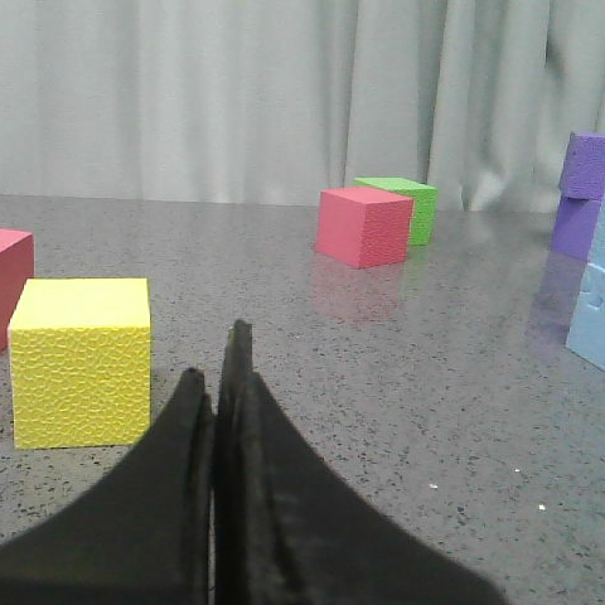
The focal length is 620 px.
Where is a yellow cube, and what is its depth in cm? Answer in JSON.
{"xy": [78, 330], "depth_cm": 26.4}
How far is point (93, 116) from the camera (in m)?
0.750
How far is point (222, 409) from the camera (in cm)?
11.5
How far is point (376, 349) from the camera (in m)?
0.398
